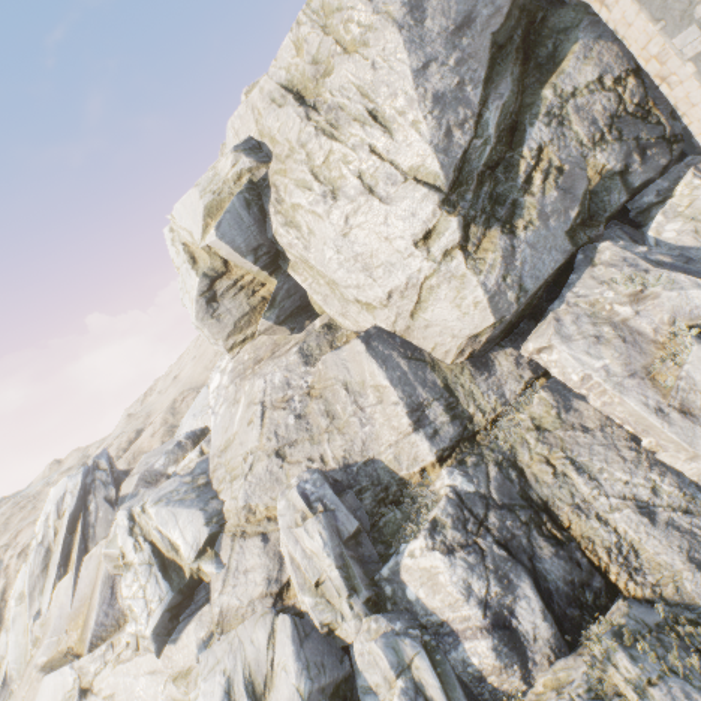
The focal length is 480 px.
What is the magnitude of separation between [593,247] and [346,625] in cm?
1277

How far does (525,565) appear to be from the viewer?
487 inches

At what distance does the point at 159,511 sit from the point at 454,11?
65.7 feet

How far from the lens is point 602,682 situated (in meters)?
10.1

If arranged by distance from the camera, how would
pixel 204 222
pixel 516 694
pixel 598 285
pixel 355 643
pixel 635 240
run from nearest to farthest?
pixel 516 694 < pixel 355 643 < pixel 598 285 < pixel 635 240 < pixel 204 222

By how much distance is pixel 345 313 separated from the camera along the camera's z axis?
18.6m

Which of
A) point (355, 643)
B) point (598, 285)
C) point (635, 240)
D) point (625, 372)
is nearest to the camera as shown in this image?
point (355, 643)

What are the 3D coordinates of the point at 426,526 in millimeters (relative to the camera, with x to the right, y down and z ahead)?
(1904, 4547, 13266)

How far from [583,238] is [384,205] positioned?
6.07 meters

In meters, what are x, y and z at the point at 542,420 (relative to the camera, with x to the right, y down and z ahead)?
(5.37, 1.89, 14.40)

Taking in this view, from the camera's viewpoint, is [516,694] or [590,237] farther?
[590,237]

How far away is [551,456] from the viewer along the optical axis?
13873mm

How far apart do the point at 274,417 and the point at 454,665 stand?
9.40 meters

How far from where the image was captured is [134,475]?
73.1ft

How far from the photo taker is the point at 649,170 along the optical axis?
1517 cm

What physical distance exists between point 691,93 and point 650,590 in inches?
519

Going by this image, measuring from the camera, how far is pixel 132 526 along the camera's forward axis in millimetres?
18071

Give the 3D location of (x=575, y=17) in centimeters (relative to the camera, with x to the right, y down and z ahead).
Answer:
(724, -1083, 1542)

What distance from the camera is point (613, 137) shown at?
595 inches

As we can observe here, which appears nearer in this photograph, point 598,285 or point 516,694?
point 516,694

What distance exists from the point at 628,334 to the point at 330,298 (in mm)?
9788

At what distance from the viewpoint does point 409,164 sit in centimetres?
1479

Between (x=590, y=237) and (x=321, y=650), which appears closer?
(x=321, y=650)
